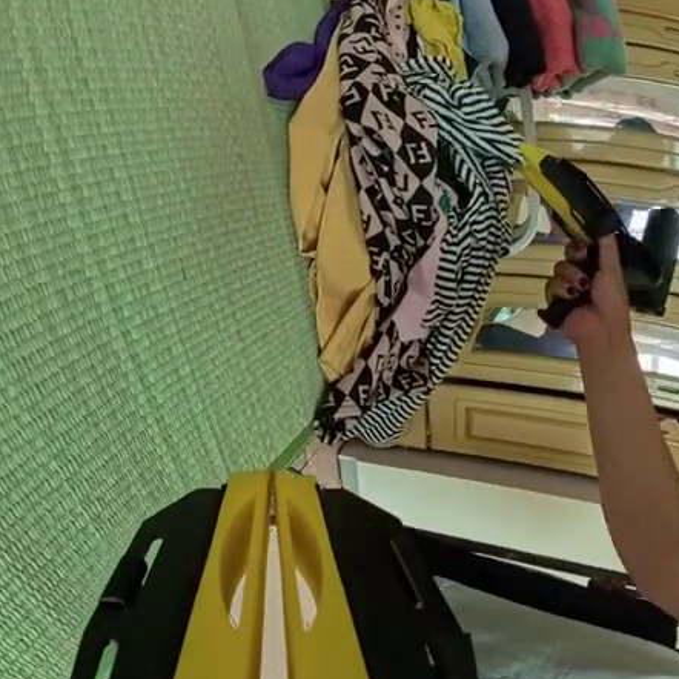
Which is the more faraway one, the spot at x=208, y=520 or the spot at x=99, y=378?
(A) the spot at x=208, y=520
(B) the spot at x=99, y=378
B
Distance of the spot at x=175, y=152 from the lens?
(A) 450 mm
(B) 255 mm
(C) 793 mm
B
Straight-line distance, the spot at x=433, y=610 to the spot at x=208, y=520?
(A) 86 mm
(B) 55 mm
B
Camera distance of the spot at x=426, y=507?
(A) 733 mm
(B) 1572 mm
B
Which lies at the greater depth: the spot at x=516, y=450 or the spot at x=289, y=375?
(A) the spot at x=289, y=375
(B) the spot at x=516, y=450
B
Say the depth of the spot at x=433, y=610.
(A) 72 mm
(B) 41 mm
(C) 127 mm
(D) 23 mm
A
